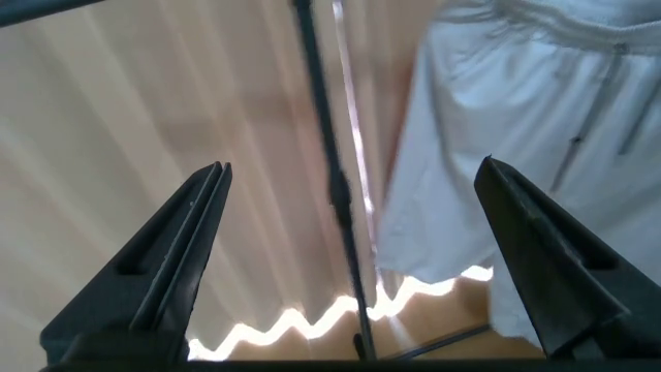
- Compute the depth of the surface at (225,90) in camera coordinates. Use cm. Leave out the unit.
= 65.0
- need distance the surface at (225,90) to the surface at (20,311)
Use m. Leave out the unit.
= 0.825
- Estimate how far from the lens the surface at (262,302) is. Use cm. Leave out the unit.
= 109.2
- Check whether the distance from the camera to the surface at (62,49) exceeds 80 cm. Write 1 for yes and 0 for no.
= 0
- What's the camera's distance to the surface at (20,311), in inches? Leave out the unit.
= 34.4
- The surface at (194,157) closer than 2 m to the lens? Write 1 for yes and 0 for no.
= 1
